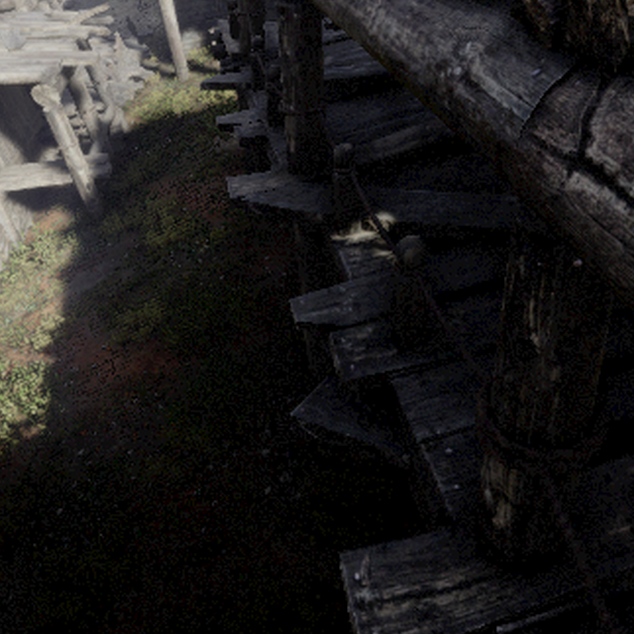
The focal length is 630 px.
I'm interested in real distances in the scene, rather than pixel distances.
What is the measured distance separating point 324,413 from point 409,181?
8.77 feet

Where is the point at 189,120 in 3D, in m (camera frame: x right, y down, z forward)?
(-3.80, -5.82, 17.69)

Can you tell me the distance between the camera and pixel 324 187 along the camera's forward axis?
237 inches

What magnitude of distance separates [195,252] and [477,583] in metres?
9.76

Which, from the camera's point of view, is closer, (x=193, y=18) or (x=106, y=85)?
(x=106, y=85)

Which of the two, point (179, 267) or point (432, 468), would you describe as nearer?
point (432, 468)

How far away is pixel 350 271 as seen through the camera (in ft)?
17.0

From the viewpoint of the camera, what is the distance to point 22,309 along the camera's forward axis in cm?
1300

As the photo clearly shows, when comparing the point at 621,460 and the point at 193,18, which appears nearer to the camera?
the point at 621,460

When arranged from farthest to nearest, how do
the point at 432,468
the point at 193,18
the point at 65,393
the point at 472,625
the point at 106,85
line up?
the point at 193,18
the point at 106,85
the point at 65,393
the point at 432,468
the point at 472,625

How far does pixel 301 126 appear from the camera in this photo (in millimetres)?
6032

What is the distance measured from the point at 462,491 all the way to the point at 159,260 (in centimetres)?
995

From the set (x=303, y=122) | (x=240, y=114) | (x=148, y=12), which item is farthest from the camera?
(x=148, y=12)

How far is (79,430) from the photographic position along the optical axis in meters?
9.52

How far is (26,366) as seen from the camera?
37.5 feet

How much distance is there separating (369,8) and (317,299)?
2.29 metres

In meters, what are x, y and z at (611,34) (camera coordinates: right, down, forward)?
(0.90, -0.87, 1.83)

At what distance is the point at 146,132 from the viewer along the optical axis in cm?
1781

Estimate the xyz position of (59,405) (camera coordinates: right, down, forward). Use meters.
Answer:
(-3.92, 1.26, 9.82)

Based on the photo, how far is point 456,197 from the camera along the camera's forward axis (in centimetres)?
543

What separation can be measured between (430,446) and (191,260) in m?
8.86

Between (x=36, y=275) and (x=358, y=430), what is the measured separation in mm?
11631

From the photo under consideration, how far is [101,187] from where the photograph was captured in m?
16.1
